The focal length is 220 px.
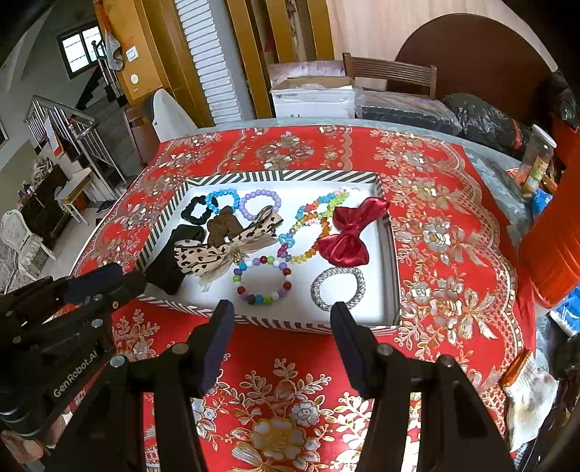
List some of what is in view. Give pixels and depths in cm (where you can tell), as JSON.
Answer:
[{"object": "multicolour bead bracelet", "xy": [263, 280]}, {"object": "red satin bow", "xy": [350, 232], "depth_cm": 25.8}, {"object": "leopard-print bow", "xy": [225, 251], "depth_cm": 27.3}, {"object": "silver bracelet", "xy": [339, 287]}]

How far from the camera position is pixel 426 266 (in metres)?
0.23

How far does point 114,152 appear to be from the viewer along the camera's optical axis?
1873 mm

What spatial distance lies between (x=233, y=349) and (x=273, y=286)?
0.09 meters

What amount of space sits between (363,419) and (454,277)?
0.20 m

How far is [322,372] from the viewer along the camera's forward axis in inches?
7.55

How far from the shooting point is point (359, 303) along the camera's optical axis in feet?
0.74

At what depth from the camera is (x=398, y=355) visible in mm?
69

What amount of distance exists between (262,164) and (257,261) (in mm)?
234

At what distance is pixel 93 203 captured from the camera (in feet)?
7.20

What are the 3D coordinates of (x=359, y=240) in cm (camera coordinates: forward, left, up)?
(24.4, -9.1, 0.9)

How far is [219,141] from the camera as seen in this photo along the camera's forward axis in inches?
20.90

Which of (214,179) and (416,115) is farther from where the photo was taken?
(416,115)

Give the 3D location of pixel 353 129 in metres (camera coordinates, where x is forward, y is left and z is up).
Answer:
(0.452, -0.175, 0.282)

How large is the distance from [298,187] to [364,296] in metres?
0.20

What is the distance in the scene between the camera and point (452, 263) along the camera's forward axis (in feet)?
0.75

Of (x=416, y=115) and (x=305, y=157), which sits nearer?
(x=305, y=157)

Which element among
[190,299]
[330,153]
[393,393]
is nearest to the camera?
[393,393]
